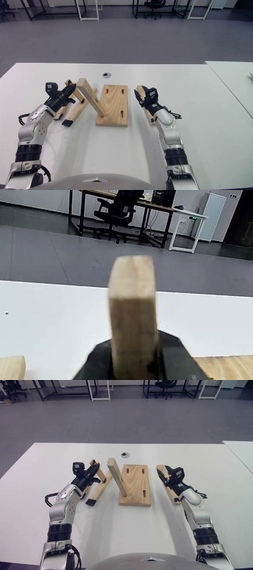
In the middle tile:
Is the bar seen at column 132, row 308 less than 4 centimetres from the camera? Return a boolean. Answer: false
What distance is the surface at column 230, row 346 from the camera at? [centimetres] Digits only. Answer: 37.1
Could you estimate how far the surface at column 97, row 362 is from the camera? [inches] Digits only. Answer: 2.7
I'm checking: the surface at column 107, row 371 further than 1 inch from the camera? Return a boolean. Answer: true
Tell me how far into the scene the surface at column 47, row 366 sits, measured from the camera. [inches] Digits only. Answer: 9.9
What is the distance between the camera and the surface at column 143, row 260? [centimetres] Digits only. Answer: 8.4
